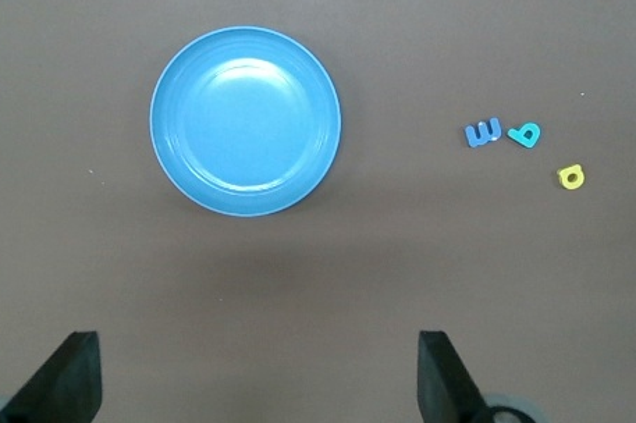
Required end-effector translation to the blue plate at 245,109 in centimeters? Answer in a sentence.
4.3 cm to the left, 5.9 cm up and 41.4 cm forward to get there.
